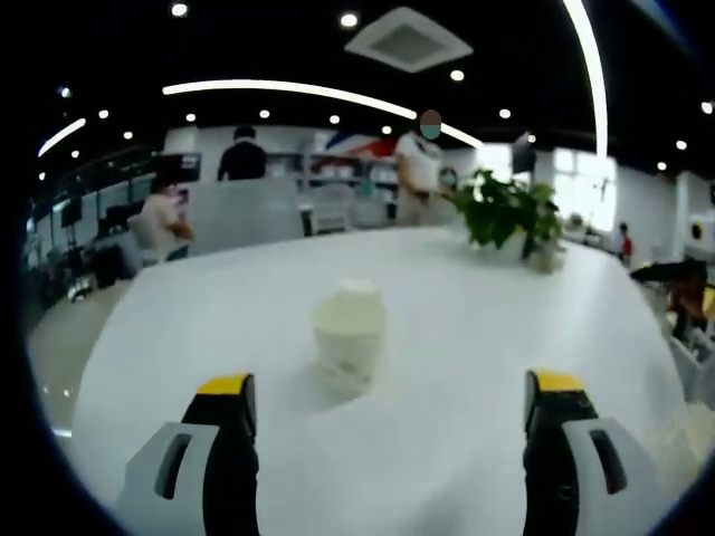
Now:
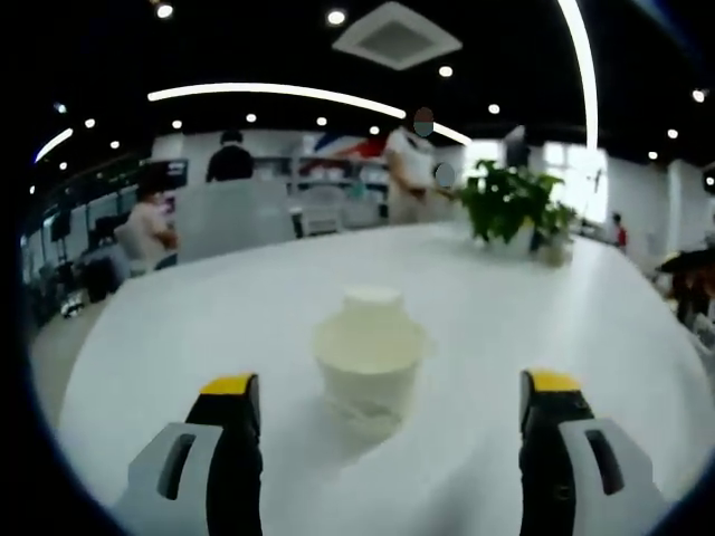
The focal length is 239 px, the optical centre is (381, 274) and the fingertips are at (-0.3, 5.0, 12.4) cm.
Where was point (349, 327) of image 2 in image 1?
[340, 312]
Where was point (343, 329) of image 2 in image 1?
[335, 314]
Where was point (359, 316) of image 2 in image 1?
[351, 303]
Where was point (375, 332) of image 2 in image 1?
[362, 314]
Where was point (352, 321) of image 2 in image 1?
[342, 306]
